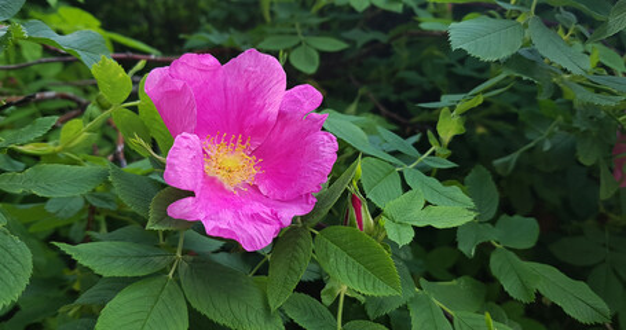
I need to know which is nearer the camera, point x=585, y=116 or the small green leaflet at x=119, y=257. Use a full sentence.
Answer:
Of point x=585, y=116 and the small green leaflet at x=119, y=257, nearest the camera position is the small green leaflet at x=119, y=257.
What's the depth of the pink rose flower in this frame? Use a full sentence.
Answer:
The distance from the camera to the pink rose flower is 28.3cm.
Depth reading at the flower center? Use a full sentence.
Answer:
The range from the camera to the flower center is 27.7cm.
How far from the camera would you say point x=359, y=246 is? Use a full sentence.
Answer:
Point x=359, y=246 appears at a camera distance of 25.6cm.
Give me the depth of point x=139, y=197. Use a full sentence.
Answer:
Point x=139, y=197 appears at a camera distance of 26.9cm.
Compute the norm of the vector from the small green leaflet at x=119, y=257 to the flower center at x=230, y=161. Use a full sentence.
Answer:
Going straight from the small green leaflet at x=119, y=257 to the flower center at x=230, y=161 covers 4.8cm.
